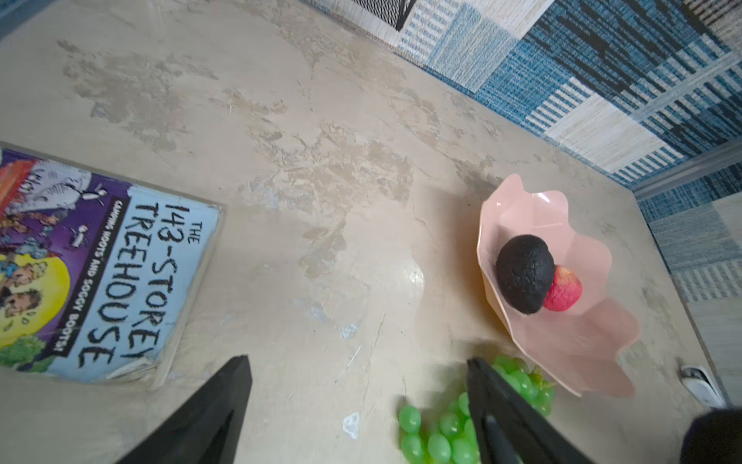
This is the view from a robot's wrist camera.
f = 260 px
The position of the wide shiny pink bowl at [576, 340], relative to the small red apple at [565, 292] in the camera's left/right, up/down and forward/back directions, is 1.9 centimeters to the right, 5.9 centimeters down and 0.7 centimeters forward.
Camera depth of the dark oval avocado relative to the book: farther.
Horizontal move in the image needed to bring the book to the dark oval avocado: right.
